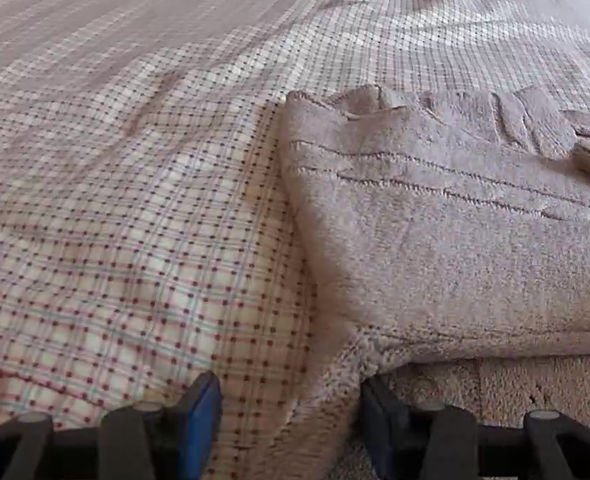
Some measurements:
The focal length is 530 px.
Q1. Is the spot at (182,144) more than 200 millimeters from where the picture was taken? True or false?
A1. true

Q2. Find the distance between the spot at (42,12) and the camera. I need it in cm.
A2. roughly 45.9 centimeters

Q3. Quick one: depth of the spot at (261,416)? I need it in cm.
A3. roughly 15.1 centimeters

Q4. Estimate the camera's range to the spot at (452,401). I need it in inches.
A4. roughly 6.1 inches

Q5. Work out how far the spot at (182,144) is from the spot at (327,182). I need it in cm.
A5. roughly 8.7 centimeters

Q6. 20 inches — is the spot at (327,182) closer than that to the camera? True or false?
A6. true

